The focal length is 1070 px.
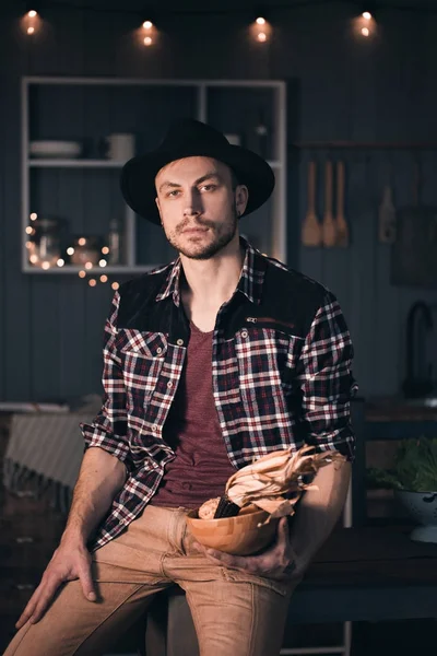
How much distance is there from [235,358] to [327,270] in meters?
3.26

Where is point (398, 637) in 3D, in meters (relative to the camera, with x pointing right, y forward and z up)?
(0.42, 2.49, -0.72)

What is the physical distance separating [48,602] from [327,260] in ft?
11.6

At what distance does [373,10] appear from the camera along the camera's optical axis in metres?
5.20

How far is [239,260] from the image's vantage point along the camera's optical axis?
219 cm

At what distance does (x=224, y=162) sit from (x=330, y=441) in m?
0.60

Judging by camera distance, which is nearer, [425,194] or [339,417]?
[339,417]

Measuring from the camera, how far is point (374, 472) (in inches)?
91.0

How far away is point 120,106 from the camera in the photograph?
5.15 m

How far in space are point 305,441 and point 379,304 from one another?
10.8ft

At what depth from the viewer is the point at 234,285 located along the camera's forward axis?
2162 mm

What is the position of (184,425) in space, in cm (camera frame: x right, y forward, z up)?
(-7, 211, -19)

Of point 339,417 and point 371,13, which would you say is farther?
point 371,13

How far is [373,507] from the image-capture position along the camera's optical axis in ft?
12.9

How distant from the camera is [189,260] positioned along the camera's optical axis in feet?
7.12

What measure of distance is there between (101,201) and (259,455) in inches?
130

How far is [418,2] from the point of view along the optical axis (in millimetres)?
5215

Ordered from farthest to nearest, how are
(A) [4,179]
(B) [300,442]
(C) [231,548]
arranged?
(A) [4,179]
(B) [300,442]
(C) [231,548]

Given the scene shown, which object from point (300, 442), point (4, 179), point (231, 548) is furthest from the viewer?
point (4, 179)

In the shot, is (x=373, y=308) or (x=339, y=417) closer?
(x=339, y=417)

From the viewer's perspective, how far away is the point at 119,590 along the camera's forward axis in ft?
6.51

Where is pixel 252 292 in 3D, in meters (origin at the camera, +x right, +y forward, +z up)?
(0.07, 2.12, 0.07)

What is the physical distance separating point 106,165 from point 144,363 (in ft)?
9.70
